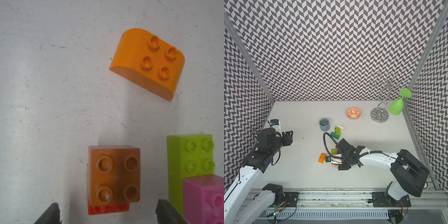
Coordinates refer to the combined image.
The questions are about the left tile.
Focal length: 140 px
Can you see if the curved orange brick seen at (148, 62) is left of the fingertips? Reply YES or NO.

NO

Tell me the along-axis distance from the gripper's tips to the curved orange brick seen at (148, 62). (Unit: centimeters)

approximately 6.2 cm

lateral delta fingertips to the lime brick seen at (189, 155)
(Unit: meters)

0.072 m to the right

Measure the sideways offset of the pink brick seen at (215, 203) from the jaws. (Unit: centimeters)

8.0 cm to the right

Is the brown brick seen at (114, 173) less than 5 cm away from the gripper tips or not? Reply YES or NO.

YES

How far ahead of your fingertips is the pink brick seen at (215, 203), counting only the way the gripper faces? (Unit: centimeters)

approximately 0.7 cm

